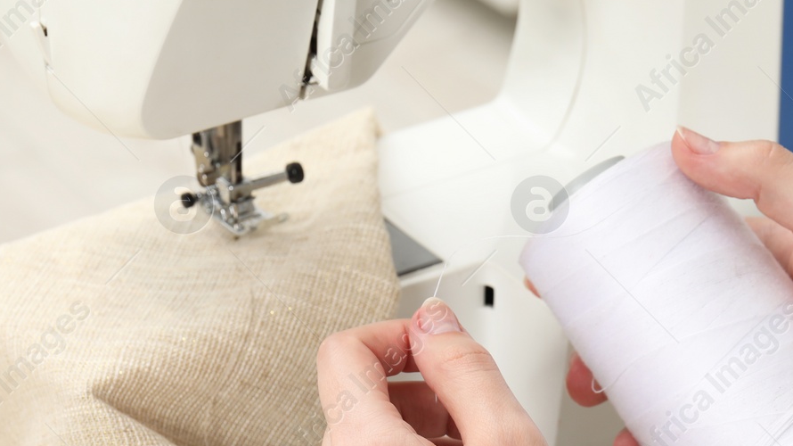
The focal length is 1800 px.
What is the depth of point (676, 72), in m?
0.572
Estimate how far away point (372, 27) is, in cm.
52.8
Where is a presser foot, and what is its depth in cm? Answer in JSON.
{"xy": [232, 181], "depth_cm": 57.1}
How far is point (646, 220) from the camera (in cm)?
49.9
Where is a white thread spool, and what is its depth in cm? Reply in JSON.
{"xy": [698, 341], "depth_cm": 48.8}
